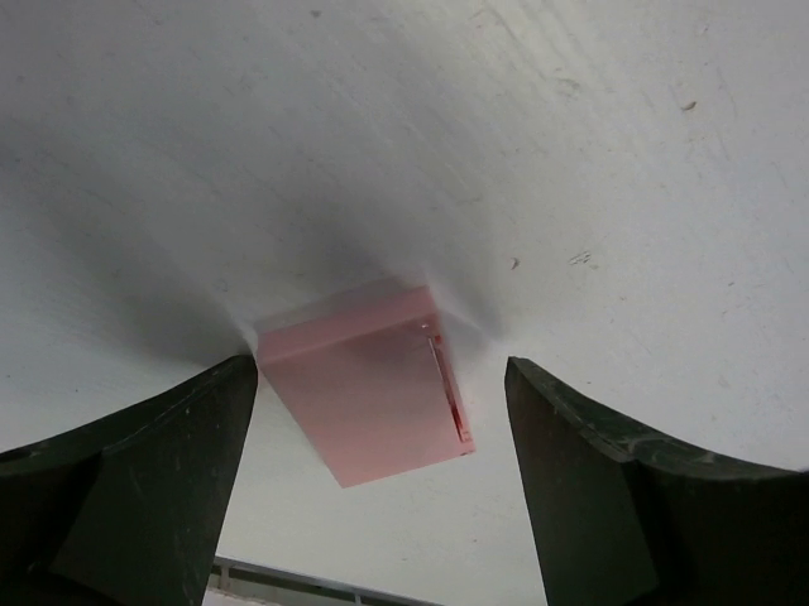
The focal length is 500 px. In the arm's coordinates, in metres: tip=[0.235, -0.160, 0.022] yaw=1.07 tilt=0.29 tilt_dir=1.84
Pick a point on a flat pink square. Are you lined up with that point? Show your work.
Flat pink square: pixel (368, 393)
Where the gripper would land: (376, 361)
Offset right in the picture ≈ -0.003 m
Offset up in the picture ≈ -0.014 m
Picture right, in the arm's axes = (cos(yaw), sin(yaw)) = (cos(1.07), sin(1.07)) = (0.480, 0.877)
Picture up, in the arm's axes = (-sin(yaw), cos(yaw)) = (-0.877, 0.480)
Move = offset right × picture right + offset up × picture up = -0.003 × (0.480, 0.877) + (-0.014) × (-0.877, 0.480) = (0.011, -0.009) m
Target = tip + move = (0.235, -0.160) + (0.011, -0.009) = (0.246, -0.169) m
Length of the move = √(0.011² + (-0.009)²) = 0.014 m
Lined up (within 0.02 m)? 0.014 < 0.02, so yes
